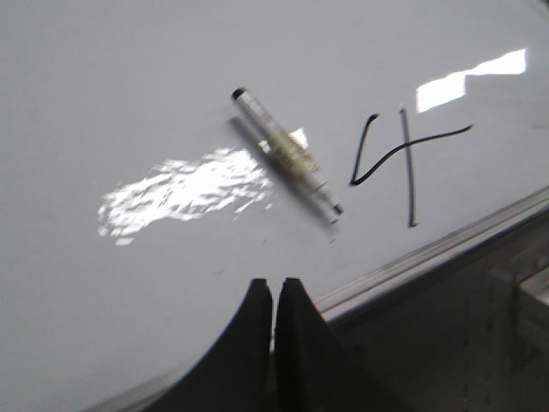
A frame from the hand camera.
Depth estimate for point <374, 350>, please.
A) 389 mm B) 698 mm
A
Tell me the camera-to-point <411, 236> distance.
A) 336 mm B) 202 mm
A
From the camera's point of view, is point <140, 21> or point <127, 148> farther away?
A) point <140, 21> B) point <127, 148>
A
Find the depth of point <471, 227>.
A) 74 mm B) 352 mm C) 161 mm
B
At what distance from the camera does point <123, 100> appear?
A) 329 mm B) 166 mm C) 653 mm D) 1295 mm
A
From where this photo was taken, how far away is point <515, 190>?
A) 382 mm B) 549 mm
A
